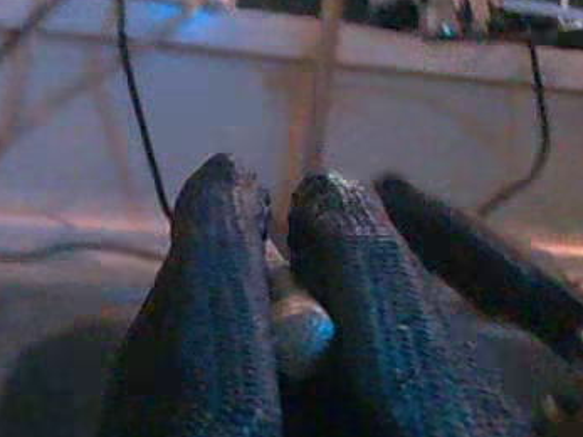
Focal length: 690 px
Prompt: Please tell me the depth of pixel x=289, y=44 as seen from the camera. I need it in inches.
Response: Pixel x=289, y=44 sits 22.5 inches from the camera.

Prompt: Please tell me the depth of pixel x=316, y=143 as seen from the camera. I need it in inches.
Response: Pixel x=316, y=143 sits 22.5 inches from the camera.

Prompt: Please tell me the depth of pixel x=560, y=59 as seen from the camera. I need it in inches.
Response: Pixel x=560, y=59 sits 25.6 inches from the camera.

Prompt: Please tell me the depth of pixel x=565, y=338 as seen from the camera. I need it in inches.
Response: Pixel x=565, y=338 sits 8.0 inches from the camera.

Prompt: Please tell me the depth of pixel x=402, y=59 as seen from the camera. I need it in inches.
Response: Pixel x=402, y=59 sits 23.7 inches from the camera.

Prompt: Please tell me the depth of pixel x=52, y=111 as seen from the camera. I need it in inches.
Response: Pixel x=52, y=111 sits 21.5 inches from the camera.

